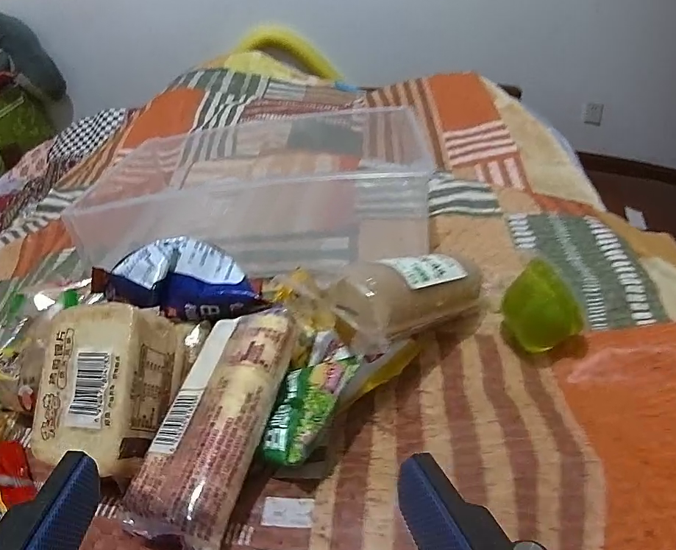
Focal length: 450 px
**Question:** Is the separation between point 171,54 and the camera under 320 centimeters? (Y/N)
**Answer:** Y

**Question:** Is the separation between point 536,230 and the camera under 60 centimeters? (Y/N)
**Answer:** Y

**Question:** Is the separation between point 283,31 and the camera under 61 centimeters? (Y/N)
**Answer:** N

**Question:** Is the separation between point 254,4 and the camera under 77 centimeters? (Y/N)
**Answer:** N

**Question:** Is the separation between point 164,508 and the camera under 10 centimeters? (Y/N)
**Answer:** N

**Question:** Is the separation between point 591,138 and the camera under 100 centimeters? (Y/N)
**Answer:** N

